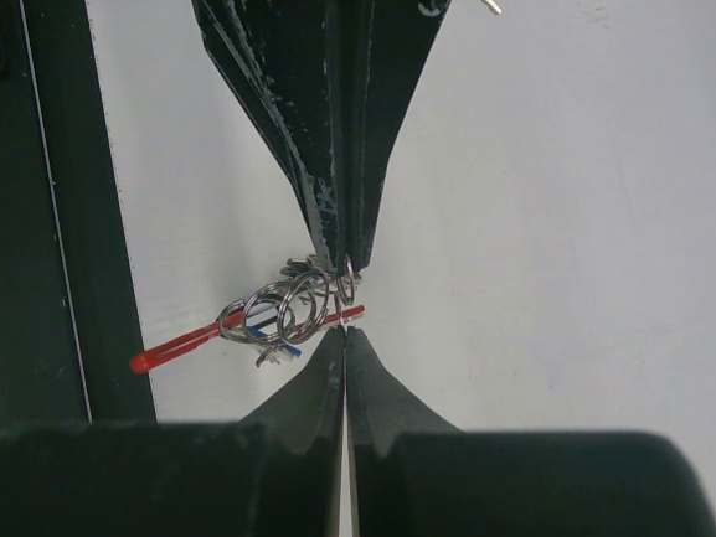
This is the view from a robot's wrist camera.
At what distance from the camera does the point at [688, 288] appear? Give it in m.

That's 0.479 m.

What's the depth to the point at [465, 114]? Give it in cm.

The camera is 41.6 cm from the point at [465, 114].

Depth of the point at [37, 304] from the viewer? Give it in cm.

Depth: 27.8 cm.

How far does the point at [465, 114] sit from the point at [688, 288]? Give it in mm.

Best guess: 285 mm.

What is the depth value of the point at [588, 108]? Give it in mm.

The depth is 471 mm.

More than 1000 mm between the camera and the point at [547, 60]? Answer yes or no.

no

